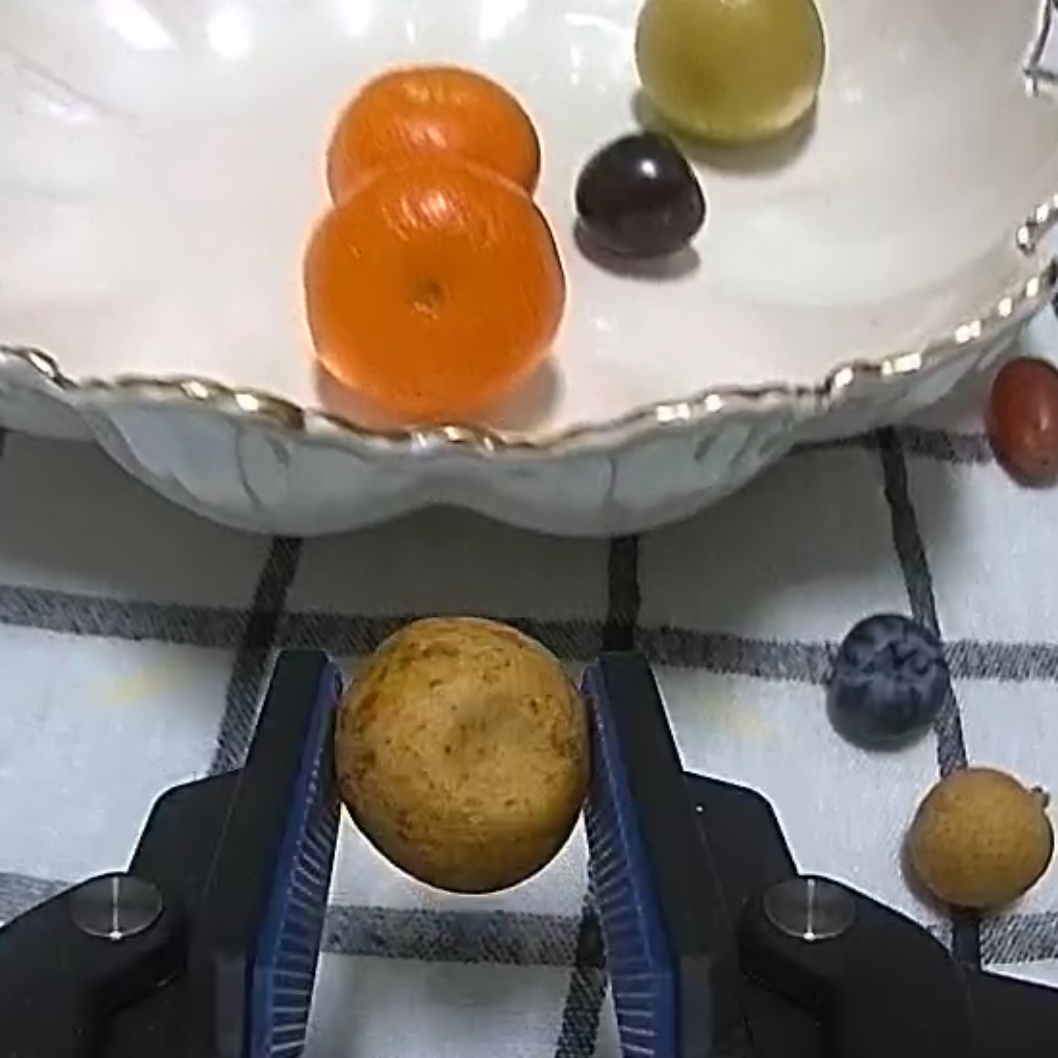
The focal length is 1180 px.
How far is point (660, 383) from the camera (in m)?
0.231
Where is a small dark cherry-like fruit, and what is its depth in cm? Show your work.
Pixel: (639, 197)
Endpoints: (639, 131), (639, 270)
Size in the image = 270 − 131 = 139 px
Physical size ≈ 3.0 cm
Depth = focal length × physical size / size in the image = 1180 × 3.0 / 139 = 25.5 cm
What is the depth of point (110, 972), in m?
0.069
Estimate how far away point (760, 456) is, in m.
0.161
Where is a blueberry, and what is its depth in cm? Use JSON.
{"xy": [889, 678], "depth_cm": 18.1}
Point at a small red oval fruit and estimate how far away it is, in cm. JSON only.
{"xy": [1028, 418], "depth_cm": 22.4}
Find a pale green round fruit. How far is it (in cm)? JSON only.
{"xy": [730, 43], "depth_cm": 26.1}
